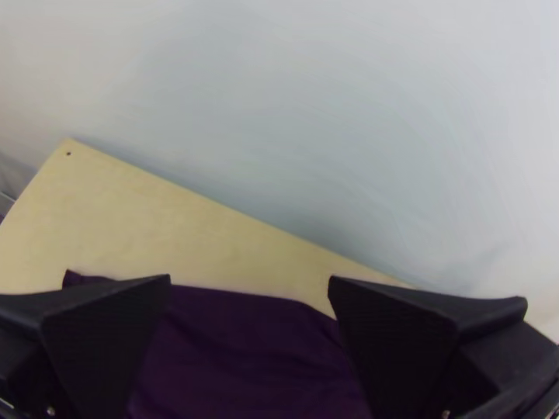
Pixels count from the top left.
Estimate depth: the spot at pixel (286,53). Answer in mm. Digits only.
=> 230
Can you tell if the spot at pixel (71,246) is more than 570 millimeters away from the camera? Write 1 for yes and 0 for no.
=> 0
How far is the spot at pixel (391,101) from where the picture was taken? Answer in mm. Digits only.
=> 252
